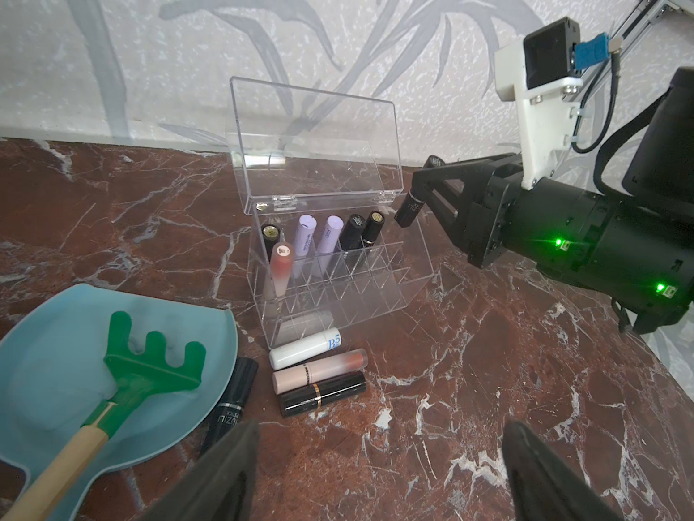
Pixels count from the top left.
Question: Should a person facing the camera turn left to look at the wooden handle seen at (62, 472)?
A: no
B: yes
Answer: A: no

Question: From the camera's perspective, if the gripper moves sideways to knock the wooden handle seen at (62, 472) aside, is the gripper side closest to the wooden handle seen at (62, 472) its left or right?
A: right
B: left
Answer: B: left

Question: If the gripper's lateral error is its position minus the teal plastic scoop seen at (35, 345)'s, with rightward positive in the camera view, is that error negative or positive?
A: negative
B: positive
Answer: B: positive

